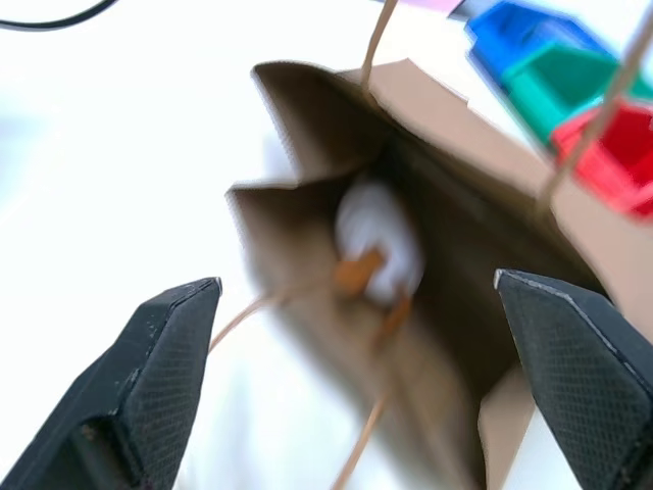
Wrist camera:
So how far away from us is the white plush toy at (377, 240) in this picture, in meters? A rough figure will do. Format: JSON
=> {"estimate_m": 0.24}
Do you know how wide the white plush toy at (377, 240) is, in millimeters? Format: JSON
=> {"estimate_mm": 50}
